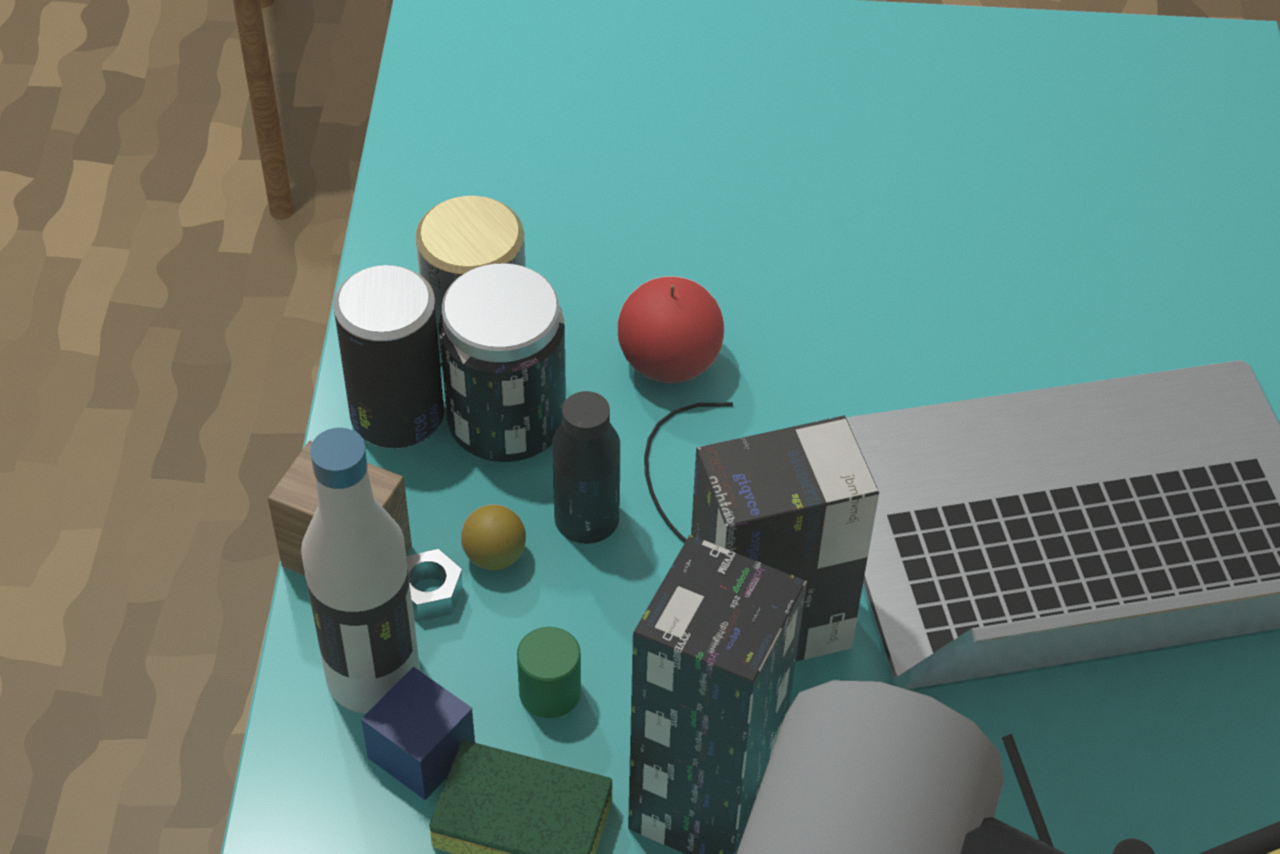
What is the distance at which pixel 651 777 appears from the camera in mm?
1191

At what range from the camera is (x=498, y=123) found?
1.637 m

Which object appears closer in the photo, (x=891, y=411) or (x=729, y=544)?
(x=729, y=544)

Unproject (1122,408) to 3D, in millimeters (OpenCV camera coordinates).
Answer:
(337, -13, 1449)

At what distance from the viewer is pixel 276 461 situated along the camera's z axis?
86.07 inches

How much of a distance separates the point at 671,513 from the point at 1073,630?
34.2 centimetres

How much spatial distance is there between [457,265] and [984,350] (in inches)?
15.34

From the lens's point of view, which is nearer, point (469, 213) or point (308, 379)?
point (469, 213)

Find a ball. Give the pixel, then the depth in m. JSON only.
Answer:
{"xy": [493, 537], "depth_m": 1.339}

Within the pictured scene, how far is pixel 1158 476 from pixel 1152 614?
0.970 ft

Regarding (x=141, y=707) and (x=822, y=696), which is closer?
(x=822, y=696)

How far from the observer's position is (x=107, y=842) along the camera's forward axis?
1.907m

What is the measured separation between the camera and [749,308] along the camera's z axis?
151.9 centimetres

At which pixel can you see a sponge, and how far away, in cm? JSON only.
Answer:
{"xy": [518, 805], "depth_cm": 123.2}

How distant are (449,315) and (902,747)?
2.566 ft

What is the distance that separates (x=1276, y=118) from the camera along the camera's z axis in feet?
5.430

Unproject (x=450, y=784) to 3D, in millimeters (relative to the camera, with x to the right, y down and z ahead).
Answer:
(-113, 214, 1240)

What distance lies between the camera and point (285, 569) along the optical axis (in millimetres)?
1367

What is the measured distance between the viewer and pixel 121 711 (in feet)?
6.542
